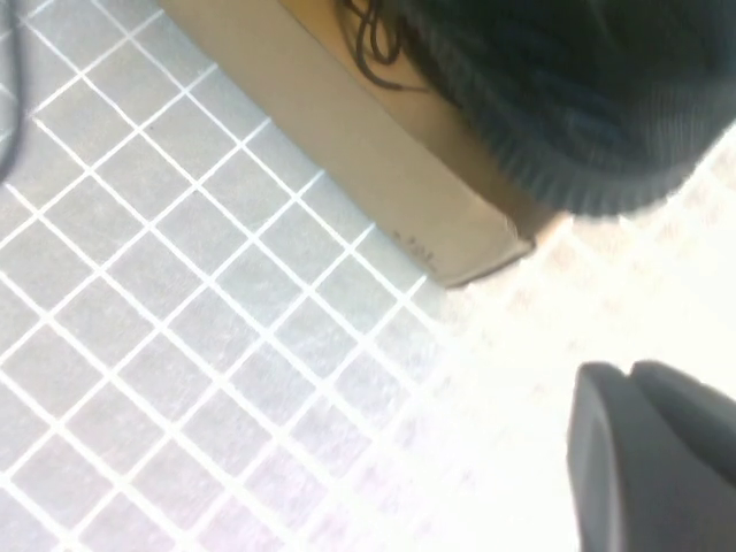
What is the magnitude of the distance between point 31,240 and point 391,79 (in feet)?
0.823

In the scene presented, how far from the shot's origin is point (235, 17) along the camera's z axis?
376 mm

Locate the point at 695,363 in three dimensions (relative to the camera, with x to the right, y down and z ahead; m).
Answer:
(0.236, 0.056, 0.488)

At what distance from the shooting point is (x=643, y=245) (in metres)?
0.498

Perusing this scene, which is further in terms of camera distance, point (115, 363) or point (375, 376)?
point (375, 376)

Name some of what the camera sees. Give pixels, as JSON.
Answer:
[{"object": "shoe", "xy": [575, 93]}]

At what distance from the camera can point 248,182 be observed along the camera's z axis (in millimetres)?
440

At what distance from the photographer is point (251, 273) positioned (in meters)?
0.429

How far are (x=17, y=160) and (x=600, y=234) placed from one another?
15.05 inches

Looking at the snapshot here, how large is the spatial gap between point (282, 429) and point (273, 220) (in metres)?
0.130

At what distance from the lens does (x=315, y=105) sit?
1.267ft

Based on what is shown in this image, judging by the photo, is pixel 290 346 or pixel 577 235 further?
pixel 577 235

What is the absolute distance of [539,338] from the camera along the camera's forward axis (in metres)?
0.465

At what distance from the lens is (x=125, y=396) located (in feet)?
1.308

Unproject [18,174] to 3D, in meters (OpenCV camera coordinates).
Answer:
(-0.198, -0.064, 0.409)

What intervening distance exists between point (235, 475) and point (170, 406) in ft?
0.180

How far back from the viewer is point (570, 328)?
0.472 metres
